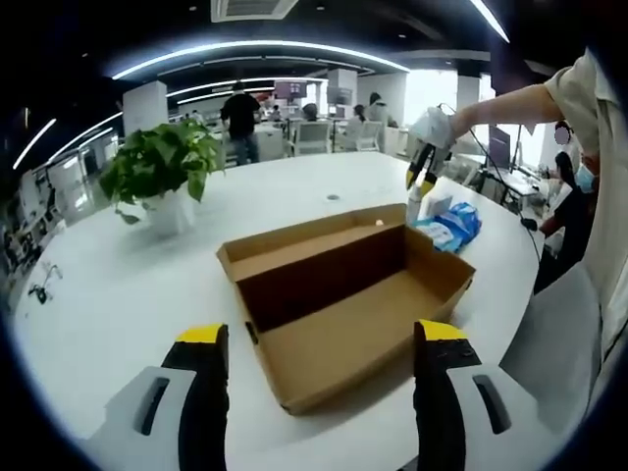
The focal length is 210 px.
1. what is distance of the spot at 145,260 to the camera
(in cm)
36.3cm
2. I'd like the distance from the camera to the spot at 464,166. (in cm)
204.5cm
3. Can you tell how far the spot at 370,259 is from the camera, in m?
0.329m
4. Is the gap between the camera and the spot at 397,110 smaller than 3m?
No
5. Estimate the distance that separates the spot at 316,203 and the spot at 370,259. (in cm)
31.5cm
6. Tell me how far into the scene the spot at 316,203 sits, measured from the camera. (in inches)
23.6in
